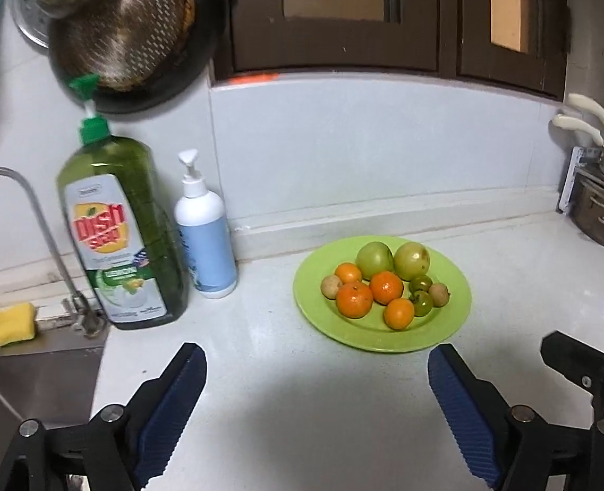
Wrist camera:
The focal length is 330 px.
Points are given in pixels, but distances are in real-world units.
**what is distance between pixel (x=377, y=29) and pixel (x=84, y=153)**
440 mm

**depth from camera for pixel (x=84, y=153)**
262 mm

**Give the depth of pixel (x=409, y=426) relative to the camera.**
244 mm

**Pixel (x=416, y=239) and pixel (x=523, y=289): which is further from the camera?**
pixel (x=416, y=239)

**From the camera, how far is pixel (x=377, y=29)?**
419 mm

